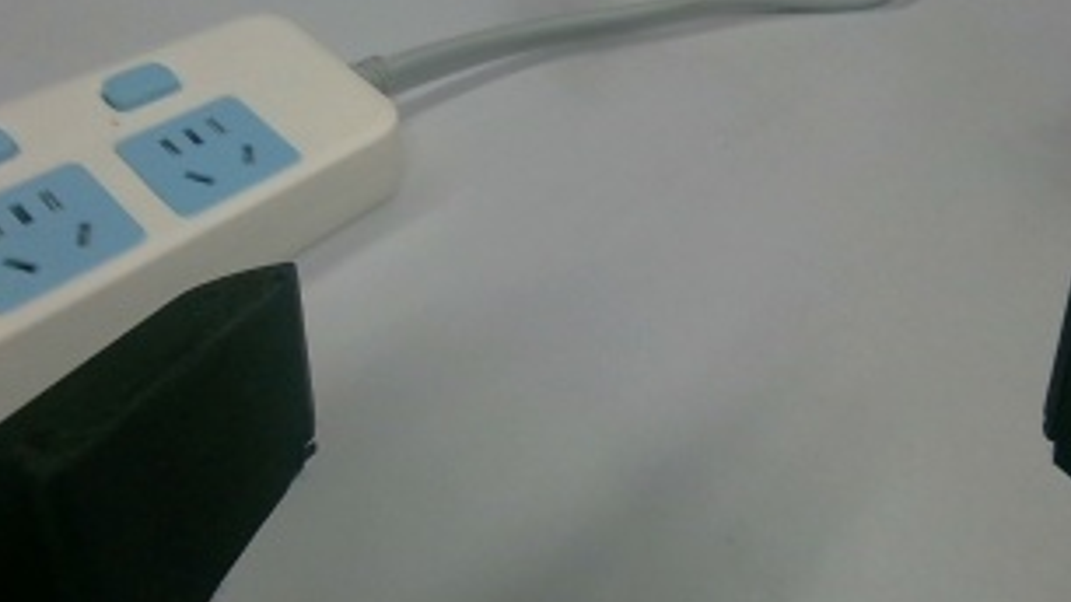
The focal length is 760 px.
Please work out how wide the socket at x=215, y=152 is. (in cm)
3.2
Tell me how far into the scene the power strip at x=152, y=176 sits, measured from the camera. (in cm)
18.8
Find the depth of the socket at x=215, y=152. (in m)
0.197
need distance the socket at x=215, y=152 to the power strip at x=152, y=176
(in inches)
0.6
